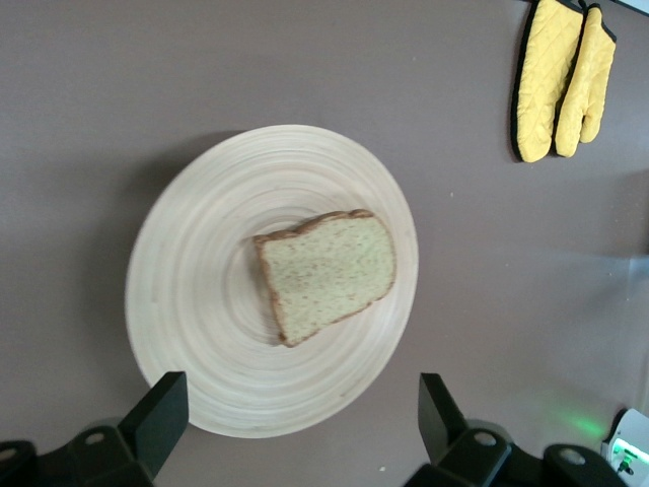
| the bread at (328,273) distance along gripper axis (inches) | 9.3 |
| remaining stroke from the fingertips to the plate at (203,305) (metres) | 0.187 |
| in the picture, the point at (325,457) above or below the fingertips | below |
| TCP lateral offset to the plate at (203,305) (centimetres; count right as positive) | -10.2 |
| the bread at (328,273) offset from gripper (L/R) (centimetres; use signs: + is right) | 1.0 |
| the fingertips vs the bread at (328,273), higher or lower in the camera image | lower |
